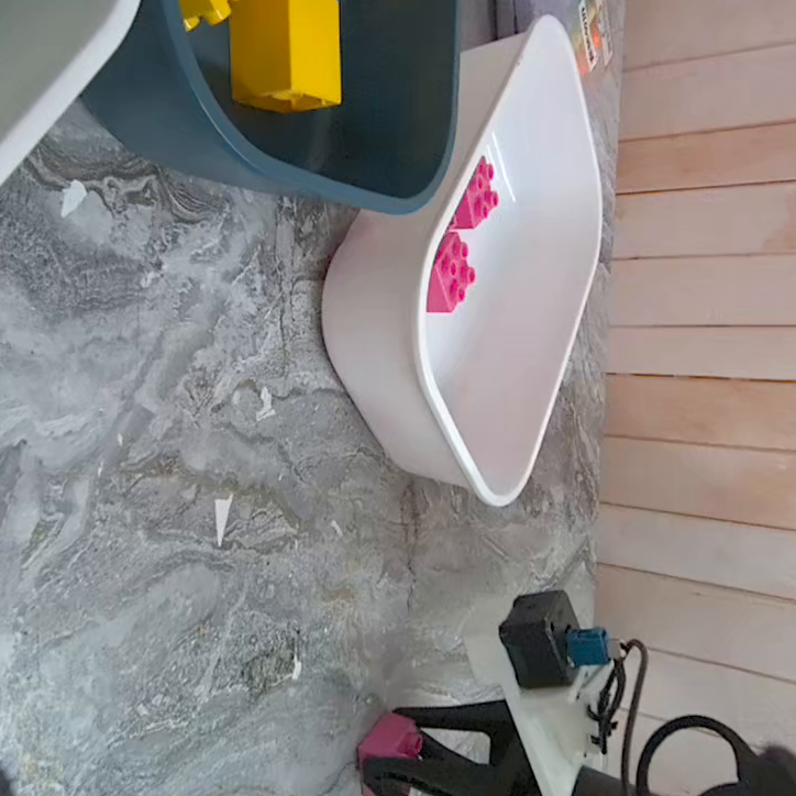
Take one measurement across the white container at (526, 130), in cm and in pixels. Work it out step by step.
True size ≈ 24.9 cm
Edges: (398, 465), (547, 18)
Apparent size = √((547 − 398)² + (465 − 18)²) = 471 px
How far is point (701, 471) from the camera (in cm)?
77.5
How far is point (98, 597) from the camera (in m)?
0.259
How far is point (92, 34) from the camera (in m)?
0.173
